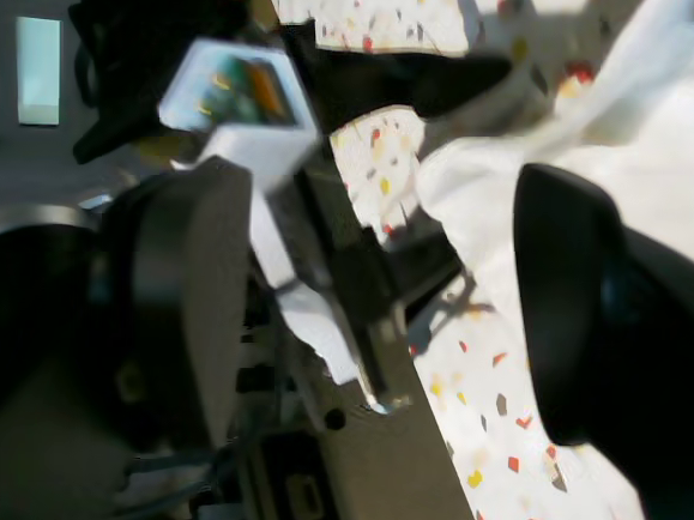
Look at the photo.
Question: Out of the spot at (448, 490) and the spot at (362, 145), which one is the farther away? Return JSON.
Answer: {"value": "spot at (362, 145)"}

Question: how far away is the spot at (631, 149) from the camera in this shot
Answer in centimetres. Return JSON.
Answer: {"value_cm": 24.3}

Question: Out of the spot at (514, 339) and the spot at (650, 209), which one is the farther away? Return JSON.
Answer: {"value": "spot at (514, 339)"}

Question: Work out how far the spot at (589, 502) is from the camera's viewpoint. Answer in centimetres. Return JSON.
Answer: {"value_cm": 26.3}

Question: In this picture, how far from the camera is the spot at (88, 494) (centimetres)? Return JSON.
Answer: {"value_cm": 8.1}

